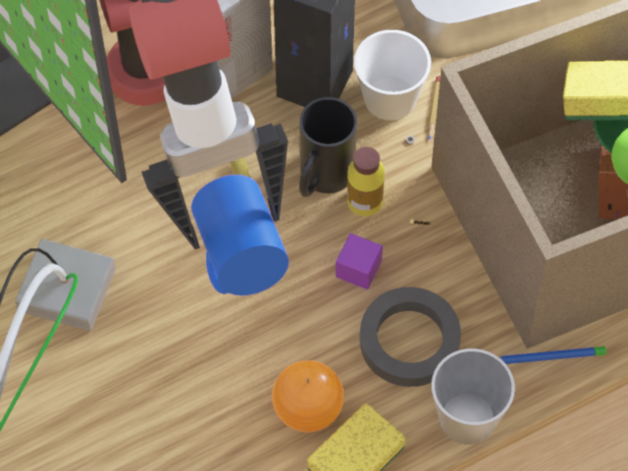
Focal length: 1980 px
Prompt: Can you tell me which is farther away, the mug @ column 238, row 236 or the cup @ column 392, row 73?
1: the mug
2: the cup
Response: 2

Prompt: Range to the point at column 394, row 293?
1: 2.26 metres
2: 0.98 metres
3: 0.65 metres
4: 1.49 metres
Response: 1

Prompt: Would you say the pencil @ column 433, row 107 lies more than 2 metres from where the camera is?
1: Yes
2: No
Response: 1

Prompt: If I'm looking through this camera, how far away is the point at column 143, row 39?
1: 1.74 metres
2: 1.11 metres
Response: 1

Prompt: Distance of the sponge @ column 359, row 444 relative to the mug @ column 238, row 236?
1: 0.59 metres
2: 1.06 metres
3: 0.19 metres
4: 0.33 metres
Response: 4

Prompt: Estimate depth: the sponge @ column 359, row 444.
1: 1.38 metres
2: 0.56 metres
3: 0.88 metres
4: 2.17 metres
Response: 4

